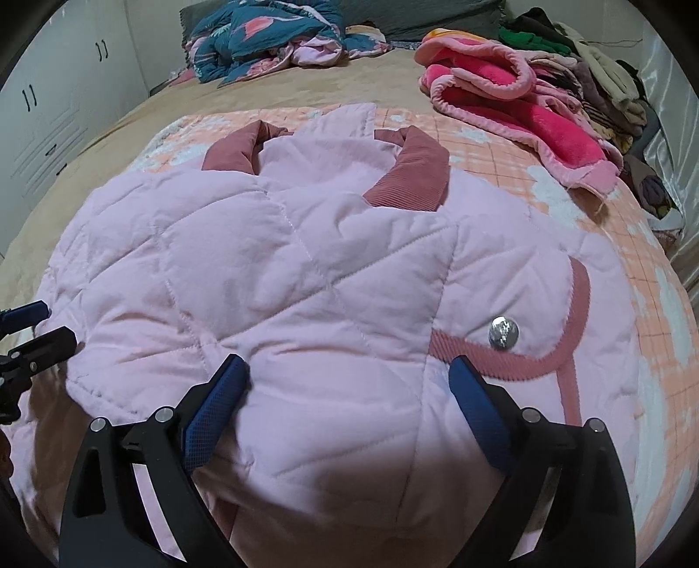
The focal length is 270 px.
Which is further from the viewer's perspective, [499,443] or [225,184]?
[225,184]

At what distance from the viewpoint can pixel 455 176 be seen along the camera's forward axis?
20.7 centimetres

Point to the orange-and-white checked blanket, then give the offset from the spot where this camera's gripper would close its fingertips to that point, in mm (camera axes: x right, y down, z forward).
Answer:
(516, 174), offset (216, -181, 144)

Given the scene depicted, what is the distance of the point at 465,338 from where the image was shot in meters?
0.103

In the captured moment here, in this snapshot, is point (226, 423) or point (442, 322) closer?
point (226, 423)

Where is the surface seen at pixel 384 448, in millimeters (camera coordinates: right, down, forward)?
(12, 55, 78)

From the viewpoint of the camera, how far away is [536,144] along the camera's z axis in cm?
29.4

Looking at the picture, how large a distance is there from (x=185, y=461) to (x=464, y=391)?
0.095m

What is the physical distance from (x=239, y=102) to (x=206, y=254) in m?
0.586

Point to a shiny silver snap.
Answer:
(503,333)

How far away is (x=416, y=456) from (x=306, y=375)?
5.0cm

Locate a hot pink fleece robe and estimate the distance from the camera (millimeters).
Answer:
(524, 114), 326 millimeters

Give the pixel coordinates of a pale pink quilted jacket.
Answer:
[305, 279]

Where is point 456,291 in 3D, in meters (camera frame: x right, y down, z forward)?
(0.047, 0.002, 0.109)

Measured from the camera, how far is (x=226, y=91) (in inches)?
22.54

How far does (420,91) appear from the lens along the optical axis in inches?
17.99

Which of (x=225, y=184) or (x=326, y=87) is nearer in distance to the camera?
(x=225, y=184)

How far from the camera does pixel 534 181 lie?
26.7 cm

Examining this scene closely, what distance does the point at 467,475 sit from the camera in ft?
0.228

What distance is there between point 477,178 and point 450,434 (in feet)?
0.705

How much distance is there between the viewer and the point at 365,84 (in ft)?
1.589
